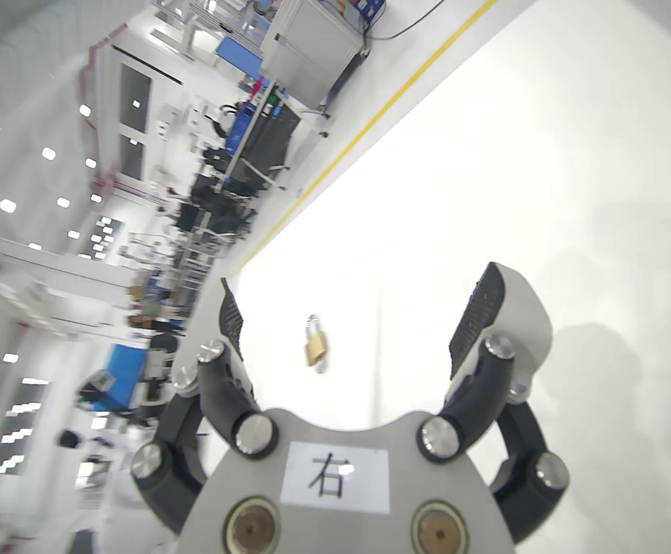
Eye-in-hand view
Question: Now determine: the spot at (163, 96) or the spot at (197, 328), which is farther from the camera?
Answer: spot at (163, 96)

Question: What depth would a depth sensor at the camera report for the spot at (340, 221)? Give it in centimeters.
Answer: 51.9

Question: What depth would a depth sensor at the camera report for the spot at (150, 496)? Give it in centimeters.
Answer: 6.3

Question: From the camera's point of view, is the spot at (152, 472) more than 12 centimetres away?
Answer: nope

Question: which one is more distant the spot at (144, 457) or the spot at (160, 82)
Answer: spot at (160, 82)

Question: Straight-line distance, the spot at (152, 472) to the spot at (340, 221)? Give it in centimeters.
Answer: 47.9

